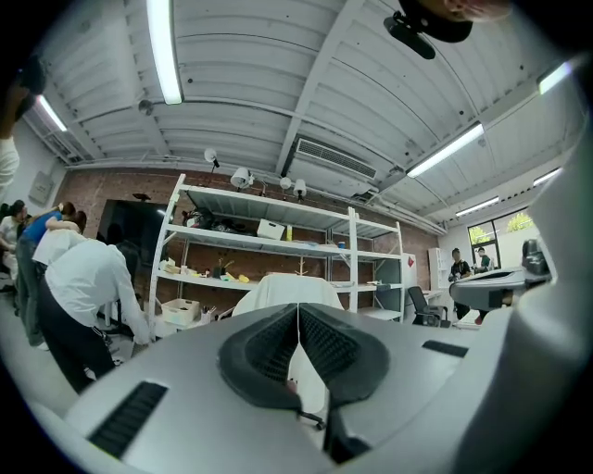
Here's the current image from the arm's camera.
Of the two, the garment at pixel (285, 289) and the point at (396, 176), the farther is the point at (396, 176).
The estimated depth of the point at (361, 193) from the camera is 224cm.
The photo places the point at (178, 283) at a depth of 135cm.
The z-distance from the camera to the point at (194, 307) is 102cm.
The point at (255, 267) lies at roughly 175cm from the camera.
